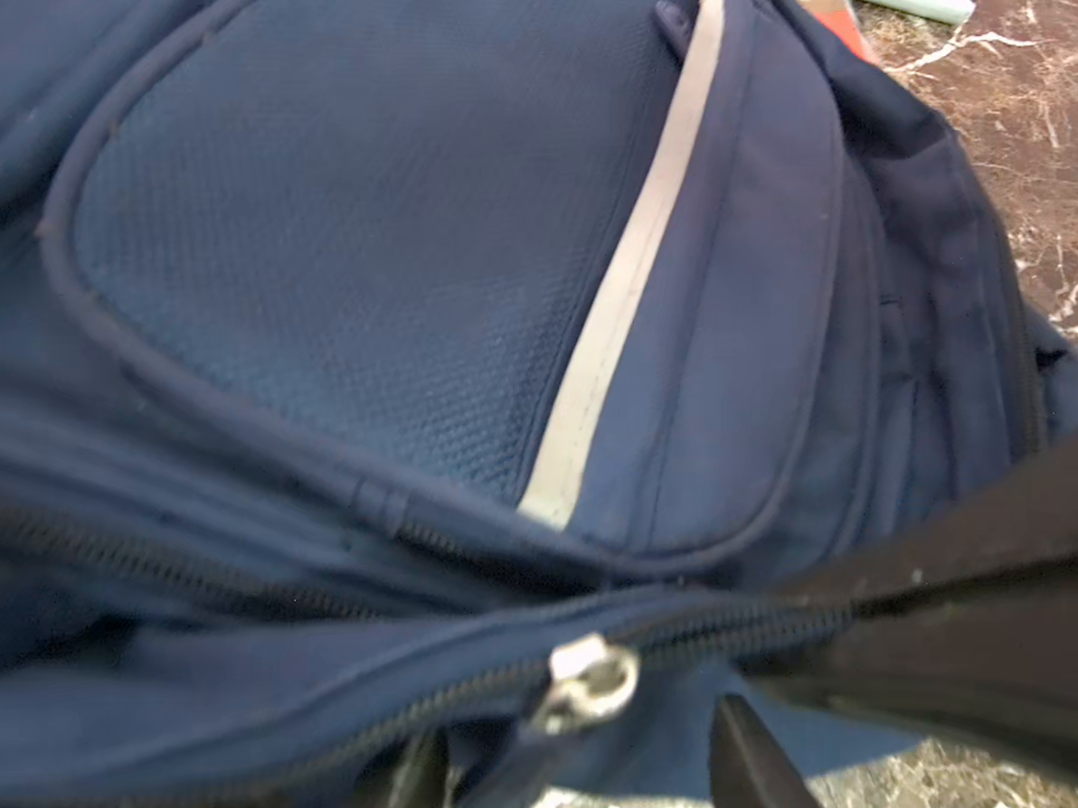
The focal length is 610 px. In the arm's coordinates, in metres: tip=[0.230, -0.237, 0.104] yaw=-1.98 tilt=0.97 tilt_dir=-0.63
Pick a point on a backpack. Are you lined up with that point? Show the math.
Backpack: at (359, 309)
Where the gripper would land if lowered vertically: (578, 725)
Error right in the picture ≈ -0.042 m
Error up in the picture ≈ 0.064 m
Picture right, in the arm's axes = (cos(yaw), sin(yaw)) = (cos(-1.98), sin(-1.98)) = (-0.398, -0.917)
Picture up, in the arm's axes = (-sin(yaw), cos(yaw)) = (0.917, -0.398)
Move = error right * picture right + error up * picture up = -0.042 * (-0.398, -0.917) + 0.064 * (0.917, -0.398) = (0.075, 0.013) m
Goal = tip + move = (0.230, -0.237) + (0.075, 0.013) = (0.305, -0.224) m
Distance to move = sqrt(0.075^2 + 0.013^2) = 0.076 m
Lined up (within 0.02 m)? 0.076 >= 0.02, so no
